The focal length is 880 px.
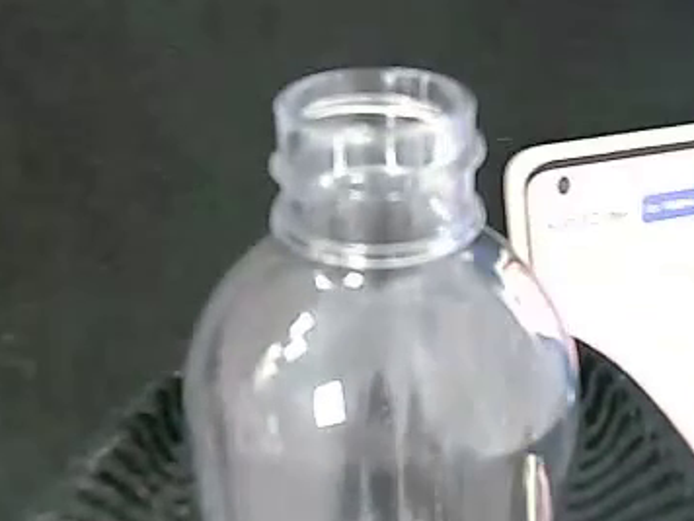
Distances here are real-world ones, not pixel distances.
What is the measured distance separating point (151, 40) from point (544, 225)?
0.11 m

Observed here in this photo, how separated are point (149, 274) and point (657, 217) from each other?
0.429ft

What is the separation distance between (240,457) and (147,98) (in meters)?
0.12

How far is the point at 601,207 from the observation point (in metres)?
0.23

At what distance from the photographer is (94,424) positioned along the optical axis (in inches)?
8.61

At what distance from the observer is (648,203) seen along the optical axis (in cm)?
22.8

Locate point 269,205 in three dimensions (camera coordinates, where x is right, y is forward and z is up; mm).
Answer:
(-19, 217, 13)

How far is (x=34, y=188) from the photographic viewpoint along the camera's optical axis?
208 millimetres

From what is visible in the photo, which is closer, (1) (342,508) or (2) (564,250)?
(1) (342,508)

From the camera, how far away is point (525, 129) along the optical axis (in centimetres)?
22.2

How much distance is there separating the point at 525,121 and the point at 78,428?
13.2 cm

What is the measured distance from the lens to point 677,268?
0.23 m

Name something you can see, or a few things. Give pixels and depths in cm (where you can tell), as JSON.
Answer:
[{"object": "clear open-necked bottle", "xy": [375, 363]}, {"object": "phone", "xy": [677, 305], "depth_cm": 23.4}]

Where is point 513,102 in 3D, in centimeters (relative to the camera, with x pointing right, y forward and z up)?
(4.2, 22.0, 4.0)

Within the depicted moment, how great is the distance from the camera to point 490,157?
0.22m

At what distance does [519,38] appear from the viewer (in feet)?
0.71

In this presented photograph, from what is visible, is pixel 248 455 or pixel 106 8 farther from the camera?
pixel 106 8
